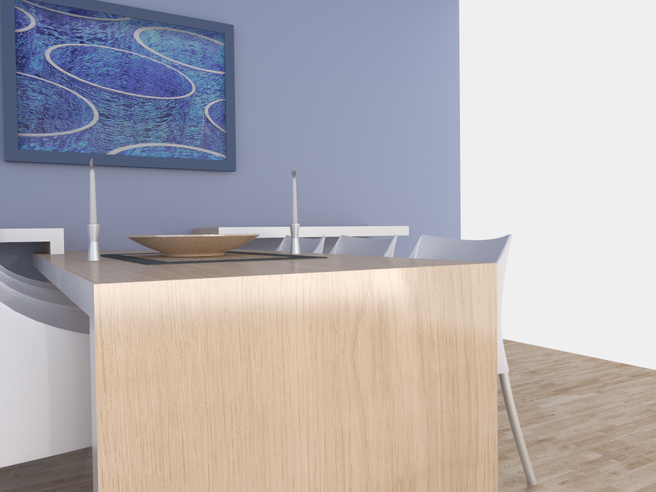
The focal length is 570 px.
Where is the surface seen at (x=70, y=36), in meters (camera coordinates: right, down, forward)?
(-1.38, -1.13, 3.06)

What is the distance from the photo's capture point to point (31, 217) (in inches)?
120

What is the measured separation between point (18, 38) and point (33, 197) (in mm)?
819

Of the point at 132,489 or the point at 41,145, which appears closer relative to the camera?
the point at 132,489

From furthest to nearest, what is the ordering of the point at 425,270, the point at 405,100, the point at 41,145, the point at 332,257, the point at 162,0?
the point at 405,100, the point at 162,0, the point at 41,145, the point at 332,257, the point at 425,270

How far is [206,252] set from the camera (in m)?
2.08

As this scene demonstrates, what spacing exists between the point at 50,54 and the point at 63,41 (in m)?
0.10

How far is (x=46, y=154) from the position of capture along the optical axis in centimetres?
301

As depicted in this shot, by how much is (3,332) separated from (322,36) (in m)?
3.30

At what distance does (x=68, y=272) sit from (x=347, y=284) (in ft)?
2.24

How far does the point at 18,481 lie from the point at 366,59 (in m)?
3.33

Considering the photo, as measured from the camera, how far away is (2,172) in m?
2.97

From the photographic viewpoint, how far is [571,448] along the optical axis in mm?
2090

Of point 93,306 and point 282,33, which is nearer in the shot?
point 93,306

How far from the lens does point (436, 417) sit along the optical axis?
1.42 meters

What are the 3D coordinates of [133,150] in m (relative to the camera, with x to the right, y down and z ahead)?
(-1.11, -0.54, 3.23)

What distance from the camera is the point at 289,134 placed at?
3794 millimetres

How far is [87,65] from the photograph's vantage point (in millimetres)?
3101

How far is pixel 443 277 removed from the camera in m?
1.42

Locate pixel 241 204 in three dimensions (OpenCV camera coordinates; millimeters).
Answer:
(-551, -264, 3633)

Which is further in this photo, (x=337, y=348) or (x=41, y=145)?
(x=41, y=145)

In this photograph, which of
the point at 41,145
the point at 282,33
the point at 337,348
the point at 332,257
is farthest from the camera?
the point at 282,33

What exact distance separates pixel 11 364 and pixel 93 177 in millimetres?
957
